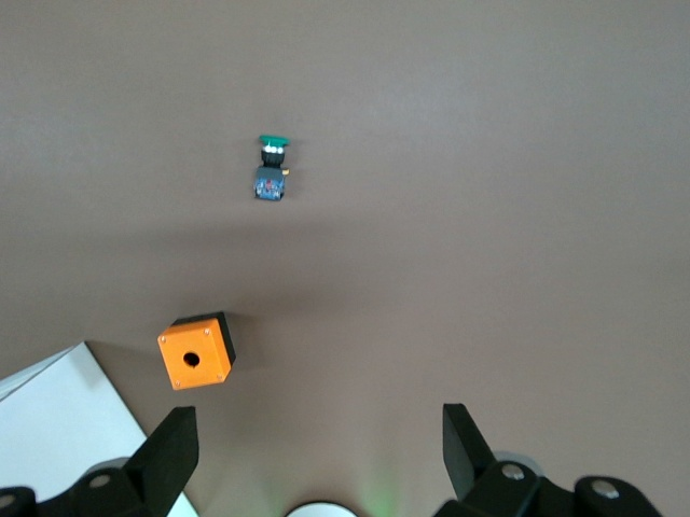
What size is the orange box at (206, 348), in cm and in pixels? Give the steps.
Physical span ≈ 8.7 cm
Endpoints: (164, 359), (230, 343)
Apparent span = √((230 - 164)² + (359 - 343)²) = 68 px
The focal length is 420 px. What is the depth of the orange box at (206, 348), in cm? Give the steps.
Distance = focal length · physical span / apparent span = 420 · 8.7 / 68 = 53.7 cm
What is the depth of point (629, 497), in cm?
9.2
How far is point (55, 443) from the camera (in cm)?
48.4
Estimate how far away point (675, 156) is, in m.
0.54
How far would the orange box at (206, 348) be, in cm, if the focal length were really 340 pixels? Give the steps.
Distance = focal length · physical span / apparent span = 340 · 8.7 / 68 = 43.5 cm
